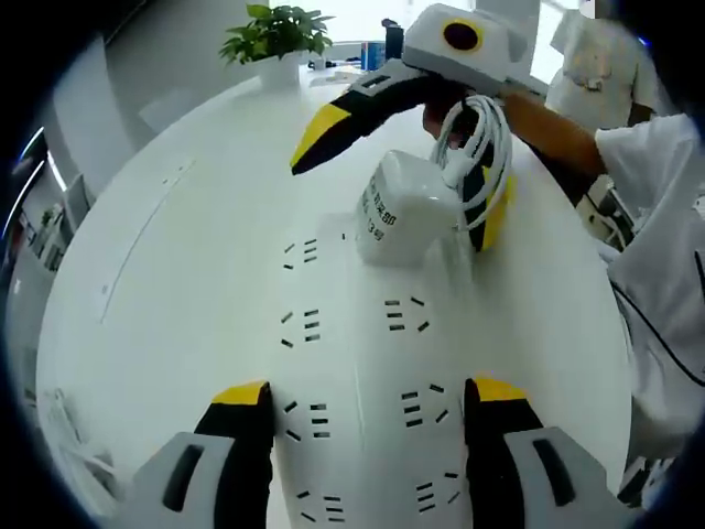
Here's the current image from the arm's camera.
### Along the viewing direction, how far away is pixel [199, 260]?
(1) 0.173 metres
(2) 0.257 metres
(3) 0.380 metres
1

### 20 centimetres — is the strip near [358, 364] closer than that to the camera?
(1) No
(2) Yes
2

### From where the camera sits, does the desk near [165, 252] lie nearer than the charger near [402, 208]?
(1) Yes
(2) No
2

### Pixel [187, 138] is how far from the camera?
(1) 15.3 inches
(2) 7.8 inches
1

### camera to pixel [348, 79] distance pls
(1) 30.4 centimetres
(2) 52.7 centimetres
2

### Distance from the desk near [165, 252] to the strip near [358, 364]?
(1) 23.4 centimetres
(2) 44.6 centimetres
1

